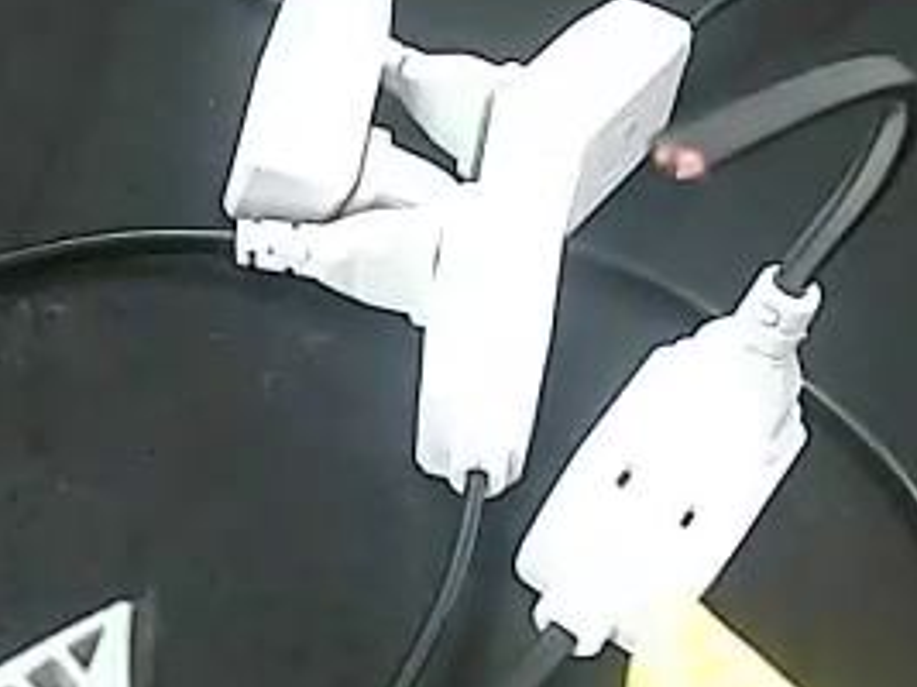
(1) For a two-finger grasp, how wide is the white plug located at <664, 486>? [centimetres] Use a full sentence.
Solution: Side to side, the width of the white plug located at <664, 486> is about 2.9 cm.
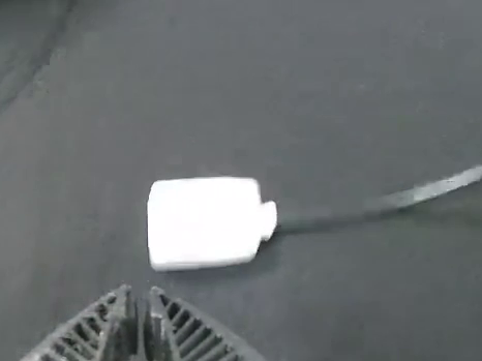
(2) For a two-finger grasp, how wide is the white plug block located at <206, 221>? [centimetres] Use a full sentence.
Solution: Side to side, the width of the white plug block located at <206, 221> is about 5.6 cm.
